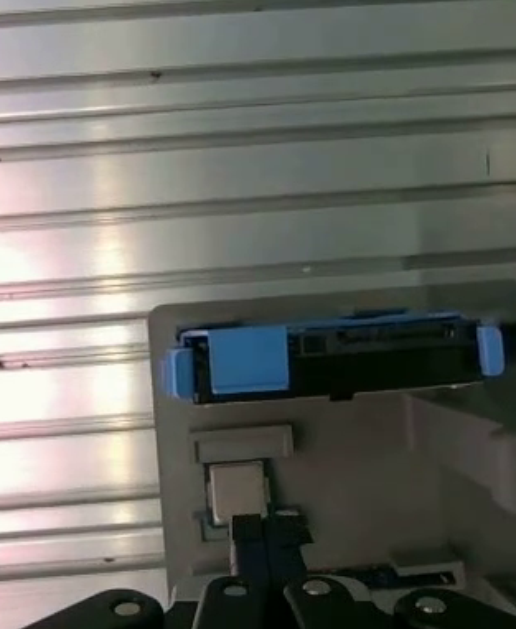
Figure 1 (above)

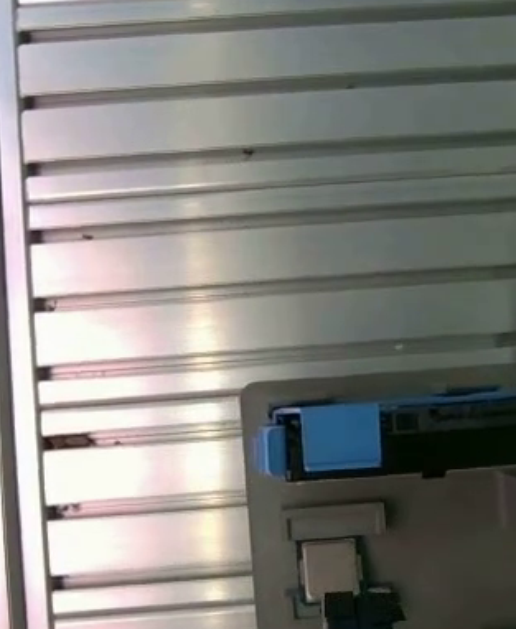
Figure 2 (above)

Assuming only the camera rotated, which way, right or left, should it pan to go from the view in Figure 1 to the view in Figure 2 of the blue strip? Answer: left
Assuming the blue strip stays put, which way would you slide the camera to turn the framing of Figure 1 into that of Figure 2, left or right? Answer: left
